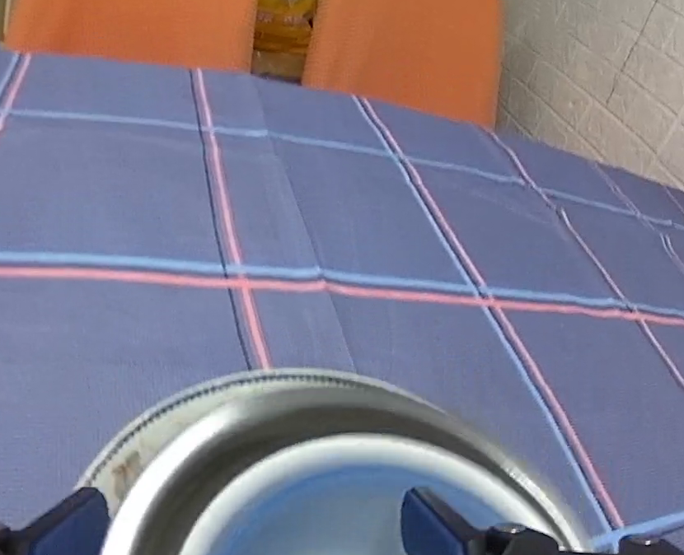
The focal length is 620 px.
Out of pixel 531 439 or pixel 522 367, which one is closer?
pixel 531 439

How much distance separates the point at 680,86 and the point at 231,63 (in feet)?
2.295

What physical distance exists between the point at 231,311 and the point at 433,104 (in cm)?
85.3

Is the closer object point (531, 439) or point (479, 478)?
point (479, 478)

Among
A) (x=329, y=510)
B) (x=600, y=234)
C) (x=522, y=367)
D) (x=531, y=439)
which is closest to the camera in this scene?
(x=329, y=510)

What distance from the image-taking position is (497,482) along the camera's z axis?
14.9 centimetres

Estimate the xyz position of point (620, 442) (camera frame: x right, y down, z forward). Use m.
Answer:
(0.156, 0.087, 0.307)

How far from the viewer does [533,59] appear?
118.9cm

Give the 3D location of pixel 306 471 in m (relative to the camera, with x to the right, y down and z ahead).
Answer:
(-0.008, 0.043, 0.133)

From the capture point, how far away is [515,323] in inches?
14.19

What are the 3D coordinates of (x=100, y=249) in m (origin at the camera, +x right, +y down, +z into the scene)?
(-0.118, -0.016, 0.287)

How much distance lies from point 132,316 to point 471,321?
187mm

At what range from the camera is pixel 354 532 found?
0.452 ft

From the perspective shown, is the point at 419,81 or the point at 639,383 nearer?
the point at 639,383

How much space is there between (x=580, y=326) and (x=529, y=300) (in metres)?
0.040

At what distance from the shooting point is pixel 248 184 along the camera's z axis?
0.379m

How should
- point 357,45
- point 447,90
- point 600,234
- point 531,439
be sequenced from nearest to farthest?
1. point 531,439
2. point 600,234
3. point 357,45
4. point 447,90

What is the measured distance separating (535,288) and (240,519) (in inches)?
12.64

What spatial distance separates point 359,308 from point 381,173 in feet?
0.542

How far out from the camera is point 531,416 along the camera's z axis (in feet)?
0.980

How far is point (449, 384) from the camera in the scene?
0.967 feet

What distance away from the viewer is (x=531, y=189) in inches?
21.24

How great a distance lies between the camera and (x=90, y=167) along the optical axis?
34.0cm
